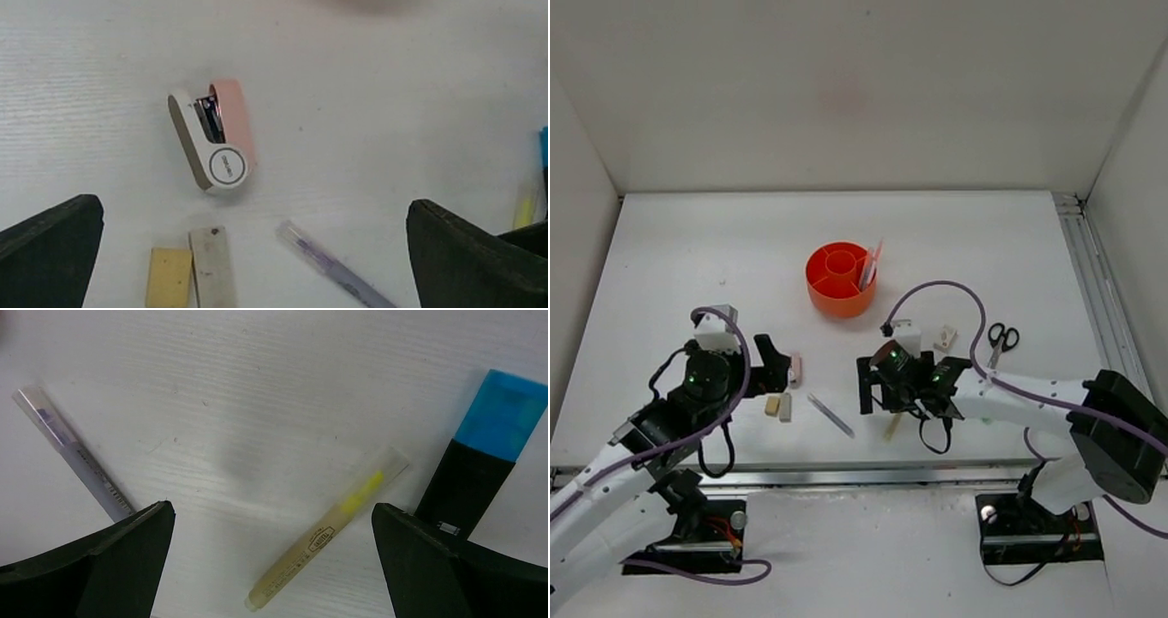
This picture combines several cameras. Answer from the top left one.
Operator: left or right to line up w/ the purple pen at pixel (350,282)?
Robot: Right, judging by the image.
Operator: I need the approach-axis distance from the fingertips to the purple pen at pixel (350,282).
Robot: 5.3 cm ahead.
